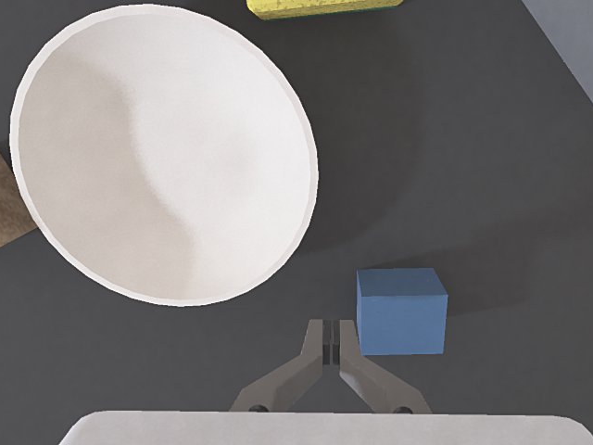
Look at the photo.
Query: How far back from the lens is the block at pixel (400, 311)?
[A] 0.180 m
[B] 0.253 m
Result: A
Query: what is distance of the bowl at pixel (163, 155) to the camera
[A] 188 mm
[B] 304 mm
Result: A
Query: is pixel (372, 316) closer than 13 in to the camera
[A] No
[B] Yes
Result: B
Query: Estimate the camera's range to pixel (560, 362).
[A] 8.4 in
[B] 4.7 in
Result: A
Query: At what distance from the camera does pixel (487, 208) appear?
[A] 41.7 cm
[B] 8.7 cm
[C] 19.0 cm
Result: C
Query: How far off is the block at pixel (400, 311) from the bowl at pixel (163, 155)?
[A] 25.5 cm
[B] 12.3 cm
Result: B
